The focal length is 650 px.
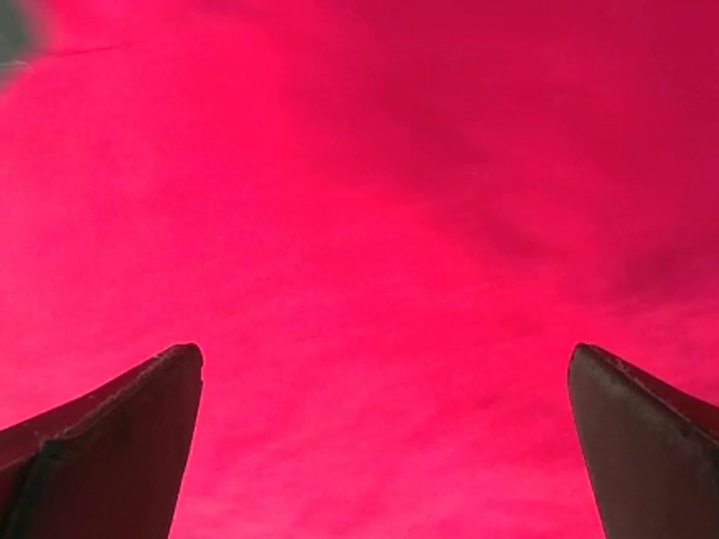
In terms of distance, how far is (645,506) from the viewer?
106 mm

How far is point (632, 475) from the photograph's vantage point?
0.111 meters

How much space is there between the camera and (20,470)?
82 millimetres

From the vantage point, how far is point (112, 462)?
4.12 inches

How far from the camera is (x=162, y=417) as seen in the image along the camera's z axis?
0.418ft

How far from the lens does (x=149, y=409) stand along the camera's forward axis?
0.121 meters

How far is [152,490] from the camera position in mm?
122

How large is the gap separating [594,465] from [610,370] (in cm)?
2.4

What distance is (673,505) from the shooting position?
3.74 inches

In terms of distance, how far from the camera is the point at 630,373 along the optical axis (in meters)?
0.120

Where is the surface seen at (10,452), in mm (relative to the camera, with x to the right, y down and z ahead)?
(-47, 25, 89)

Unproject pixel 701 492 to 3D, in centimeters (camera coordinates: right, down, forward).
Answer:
(4.7, 3.1, 8.6)

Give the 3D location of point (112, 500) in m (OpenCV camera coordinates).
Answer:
(-0.040, 0.037, 0.105)

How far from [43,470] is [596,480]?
0.340 feet
